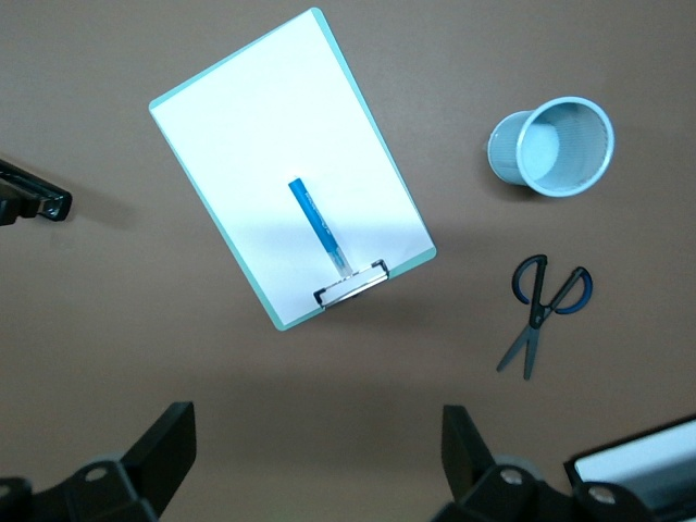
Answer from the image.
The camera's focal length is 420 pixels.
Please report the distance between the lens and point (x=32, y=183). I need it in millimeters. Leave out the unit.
490
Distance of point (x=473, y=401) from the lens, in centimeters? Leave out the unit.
55.3
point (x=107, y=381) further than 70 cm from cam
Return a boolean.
False
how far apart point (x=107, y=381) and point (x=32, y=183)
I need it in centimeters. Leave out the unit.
26.6
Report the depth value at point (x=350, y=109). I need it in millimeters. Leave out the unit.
474
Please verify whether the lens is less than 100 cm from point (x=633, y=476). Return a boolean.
True
